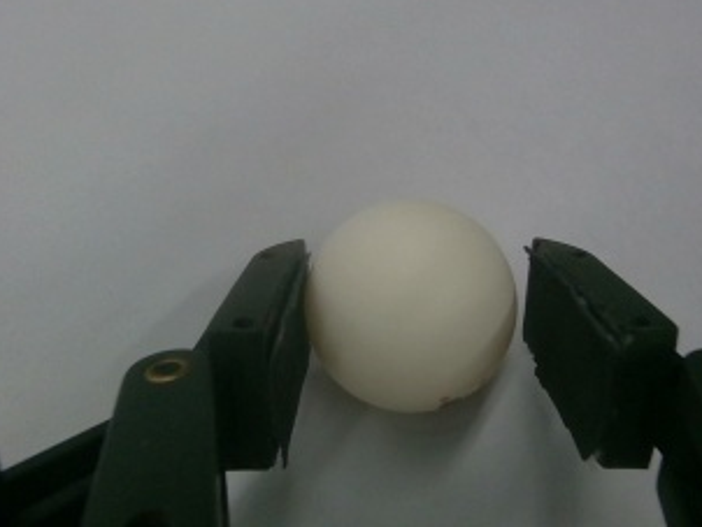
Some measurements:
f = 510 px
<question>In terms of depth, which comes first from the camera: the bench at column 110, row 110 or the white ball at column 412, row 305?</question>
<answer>The white ball, by the look of it.</answer>
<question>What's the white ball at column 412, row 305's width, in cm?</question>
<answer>I'd estimate 3.2 cm.</answer>
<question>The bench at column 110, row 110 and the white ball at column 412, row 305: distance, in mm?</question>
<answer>Straight line: 123 mm.</answer>
